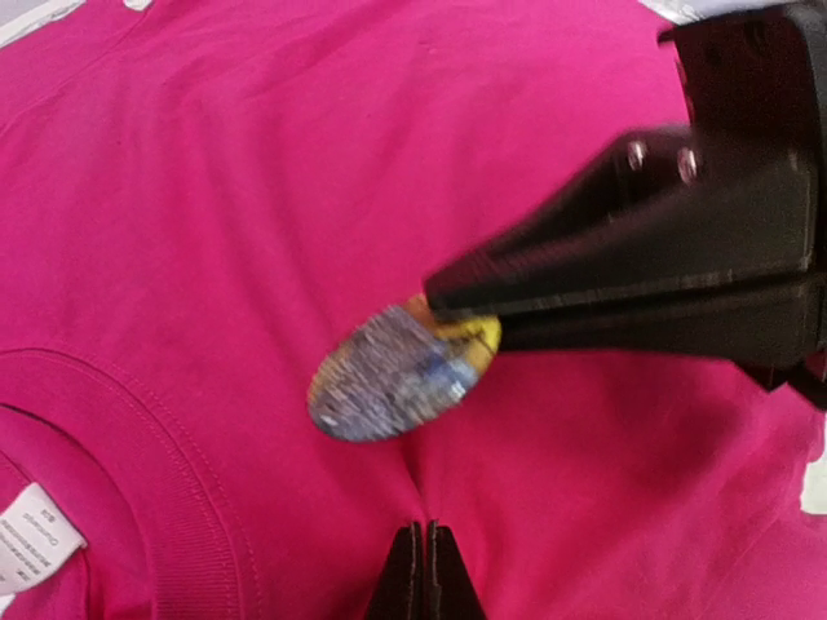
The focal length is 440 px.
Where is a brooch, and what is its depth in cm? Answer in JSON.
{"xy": [402, 372], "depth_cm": 8.4}
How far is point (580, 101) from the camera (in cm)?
20.7
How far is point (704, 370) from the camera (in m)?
0.136
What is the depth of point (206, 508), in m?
0.095
